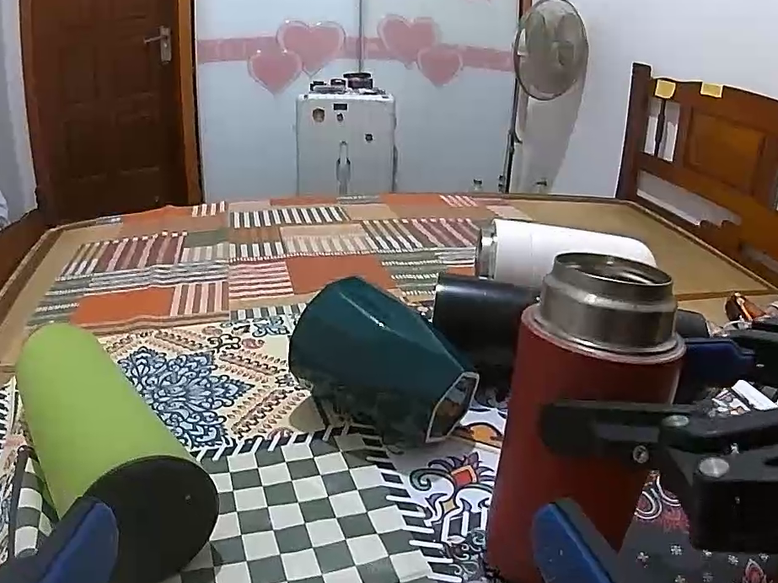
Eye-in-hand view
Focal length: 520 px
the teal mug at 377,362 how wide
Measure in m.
about 0.07m
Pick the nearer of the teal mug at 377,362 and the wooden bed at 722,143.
the teal mug
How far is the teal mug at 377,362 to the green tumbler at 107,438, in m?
about 0.13m
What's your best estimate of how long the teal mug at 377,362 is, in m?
about 0.10m
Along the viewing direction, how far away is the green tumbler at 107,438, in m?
about 0.18m
